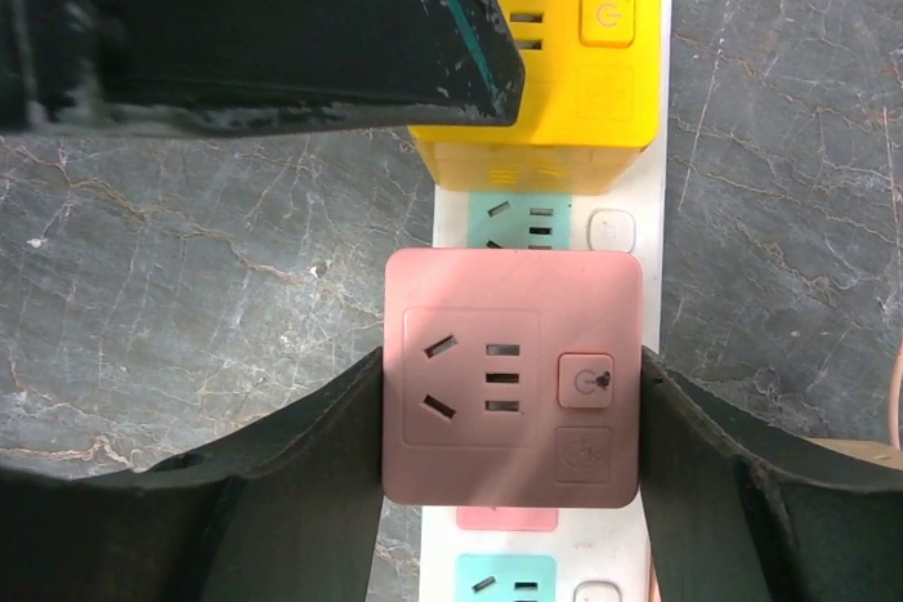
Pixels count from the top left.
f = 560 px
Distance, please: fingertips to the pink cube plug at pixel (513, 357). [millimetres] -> 24 mm
